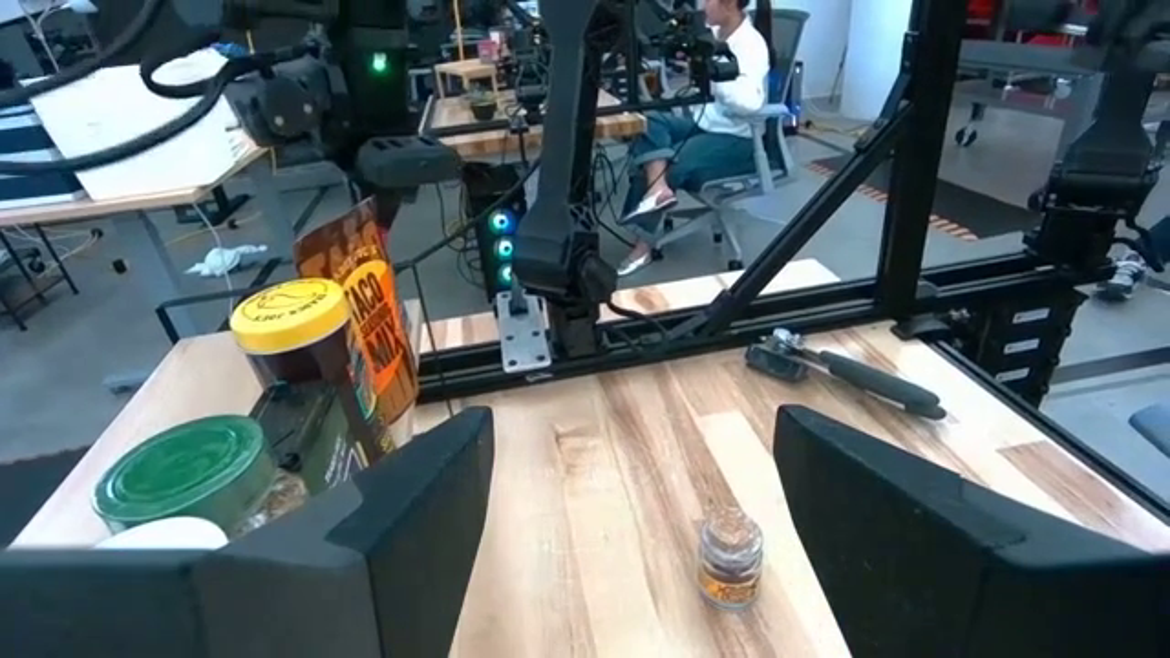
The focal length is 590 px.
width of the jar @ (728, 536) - 4 cm
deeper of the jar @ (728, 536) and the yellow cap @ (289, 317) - the jar
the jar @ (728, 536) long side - 7 cm
